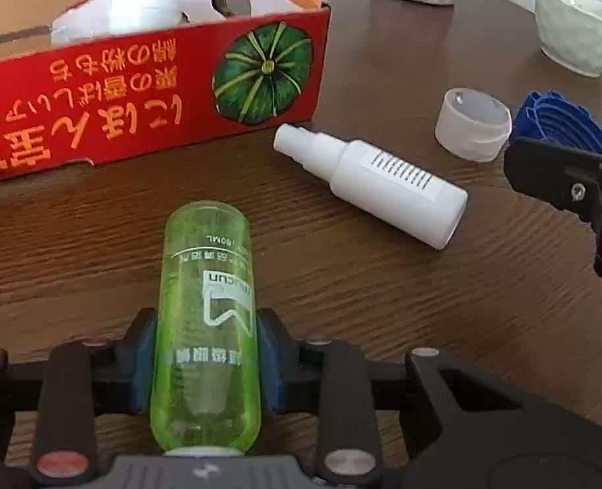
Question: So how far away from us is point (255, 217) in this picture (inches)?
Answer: 8.7 in.

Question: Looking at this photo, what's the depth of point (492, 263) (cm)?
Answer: 22.0 cm.

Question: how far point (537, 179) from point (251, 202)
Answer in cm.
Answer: 12.9 cm.

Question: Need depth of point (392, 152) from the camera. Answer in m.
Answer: 0.275 m.

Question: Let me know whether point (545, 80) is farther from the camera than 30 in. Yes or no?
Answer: No.

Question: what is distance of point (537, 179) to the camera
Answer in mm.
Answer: 148 mm.

